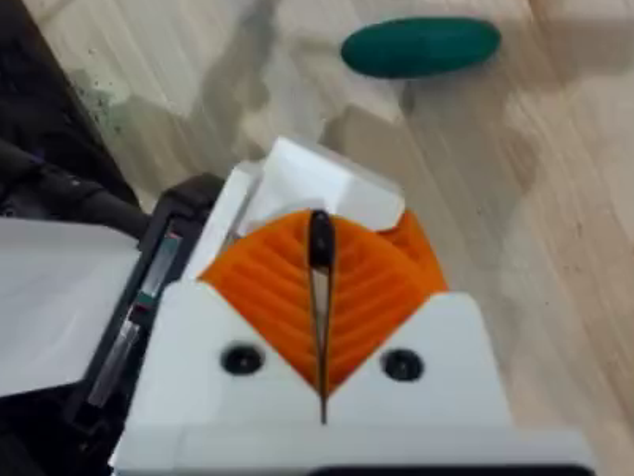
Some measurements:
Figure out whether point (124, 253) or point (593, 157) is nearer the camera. Comparing point (593, 157) with point (124, 253), the nearer to the camera is point (124, 253).
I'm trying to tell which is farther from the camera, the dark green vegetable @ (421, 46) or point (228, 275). In this photo, of the dark green vegetable @ (421, 46) and point (228, 275), the more distant one is the dark green vegetable @ (421, 46).
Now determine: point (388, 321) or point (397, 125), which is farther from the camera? Out of point (388, 321) and point (397, 125), the one further from the camera is point (397, 125).
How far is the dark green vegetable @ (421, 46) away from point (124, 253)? A string stretched from the dark green vegetable @ (421, 46) to point (124, 253) would measure 22.0 centimeters.
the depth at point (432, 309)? The camera is separated from point (432, 309) by 13.0 centimeters.
